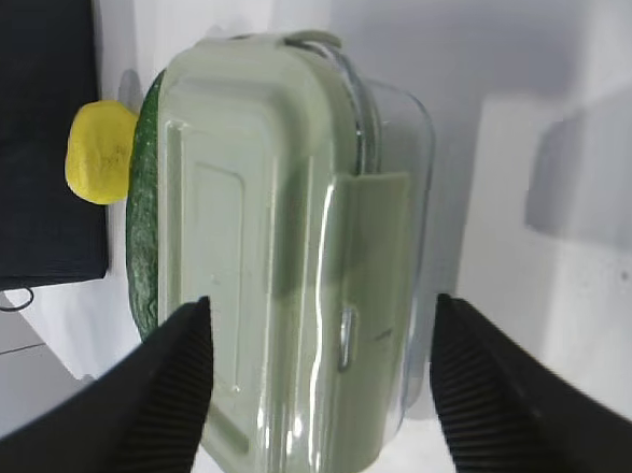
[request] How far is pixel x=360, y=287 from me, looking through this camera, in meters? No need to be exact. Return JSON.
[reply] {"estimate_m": 0.13}
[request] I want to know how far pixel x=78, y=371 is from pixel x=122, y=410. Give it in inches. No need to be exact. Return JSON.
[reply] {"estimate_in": 21}
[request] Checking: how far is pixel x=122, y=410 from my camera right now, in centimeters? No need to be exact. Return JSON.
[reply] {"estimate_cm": 8}
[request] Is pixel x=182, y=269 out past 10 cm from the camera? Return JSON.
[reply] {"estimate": true}
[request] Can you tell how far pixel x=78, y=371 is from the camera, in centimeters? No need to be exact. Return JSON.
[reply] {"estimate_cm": 56}
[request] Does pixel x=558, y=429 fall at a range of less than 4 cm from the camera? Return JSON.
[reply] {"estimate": false}
